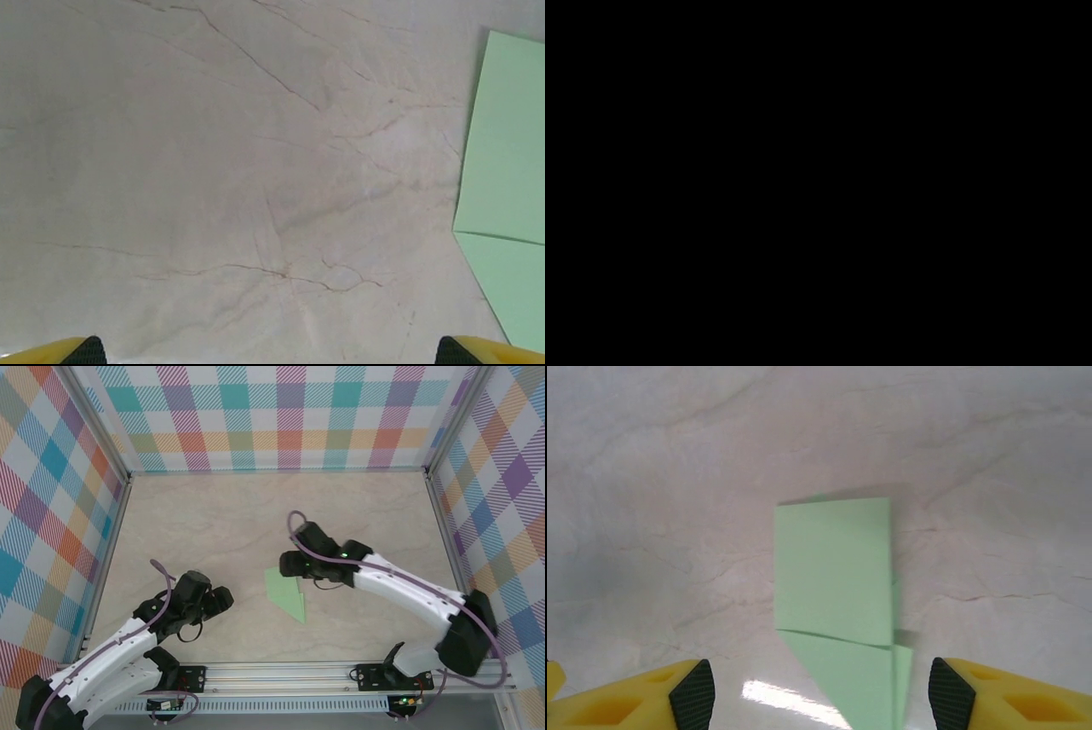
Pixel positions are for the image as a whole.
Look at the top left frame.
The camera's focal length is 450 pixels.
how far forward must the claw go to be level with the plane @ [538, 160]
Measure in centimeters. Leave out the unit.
16.4

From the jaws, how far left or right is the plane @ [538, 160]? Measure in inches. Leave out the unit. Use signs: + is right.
+6.0

